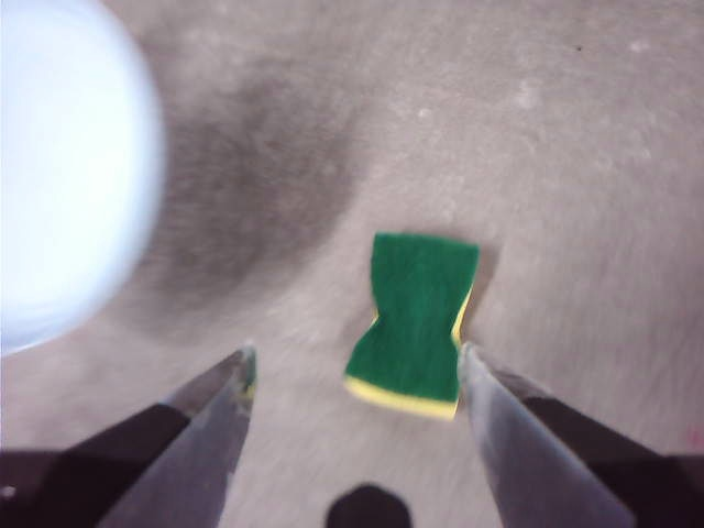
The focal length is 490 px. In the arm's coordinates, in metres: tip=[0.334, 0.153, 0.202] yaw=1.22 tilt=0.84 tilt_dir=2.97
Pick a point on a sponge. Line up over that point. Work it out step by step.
Sponge: pixel (402, 367)
Spot straight below the gripper: (418, 439)
Gap right in the picture ~ -0.005 m
Gap up in the picture ~ 0.034 m
Picture right, in the arm's axes = (cos(yaw), sin(yaw)) = (cos(1.22), sin(1.22)) = (0.344, 0.939)
Picture up, in the arm's axes = (-sin(yaw), cos(yaw)) = (-0.939, 0.344)
Move = gap right * picture right + gap up * picture up = -0.005 * (0.344, 0.939) + 0.034 * (-0.939, 0.344) = (-0.034, 0.007) m
New position = tip + move = (0.334, 0.153) + (-0.034, 0.007) = (0.300, 0.160) m
Length of the move = sqrt((-0.034)**2 + 0.007**2) = 0.035 m
Lined up already (within 0.02 m)? 0.035 >= 0.02, so no
